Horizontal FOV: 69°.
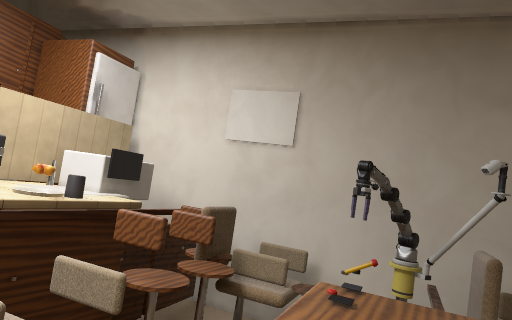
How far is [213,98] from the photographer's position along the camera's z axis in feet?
12.468

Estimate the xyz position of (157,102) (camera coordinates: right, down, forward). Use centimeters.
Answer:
(-107.2, -62.6, 406.0)

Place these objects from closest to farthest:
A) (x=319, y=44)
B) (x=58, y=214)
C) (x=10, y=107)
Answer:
1. (x=58, y=214)
2. (x=10, y=107)
3. (x=319, y=44)

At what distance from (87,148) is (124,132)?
485 mm

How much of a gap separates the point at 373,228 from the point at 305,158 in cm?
83.1

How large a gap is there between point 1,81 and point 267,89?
2.516 meters

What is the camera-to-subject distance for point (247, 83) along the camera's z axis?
367.5cm

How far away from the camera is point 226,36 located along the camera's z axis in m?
3.829

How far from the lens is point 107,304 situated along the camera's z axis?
5.311 ft

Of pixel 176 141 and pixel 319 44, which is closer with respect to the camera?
pixel 319 44

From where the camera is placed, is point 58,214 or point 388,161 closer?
point 58,214

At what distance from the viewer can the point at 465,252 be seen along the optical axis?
2.814m

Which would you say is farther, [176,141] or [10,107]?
[176,141]

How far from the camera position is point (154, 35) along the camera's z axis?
418.5 centimetres

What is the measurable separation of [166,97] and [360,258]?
2.538m

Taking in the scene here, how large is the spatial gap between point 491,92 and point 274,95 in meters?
1.768

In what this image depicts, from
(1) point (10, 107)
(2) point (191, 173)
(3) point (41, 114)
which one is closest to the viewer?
(1) point (10, 107)

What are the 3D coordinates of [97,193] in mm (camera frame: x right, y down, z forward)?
(-1117, 236, 2629)

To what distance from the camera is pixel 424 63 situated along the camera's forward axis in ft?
10.107

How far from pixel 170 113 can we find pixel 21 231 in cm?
229.9

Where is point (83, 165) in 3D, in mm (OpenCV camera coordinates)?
(-1279, 41, 2766)

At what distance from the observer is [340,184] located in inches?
126.83

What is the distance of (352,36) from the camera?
3.335 metres
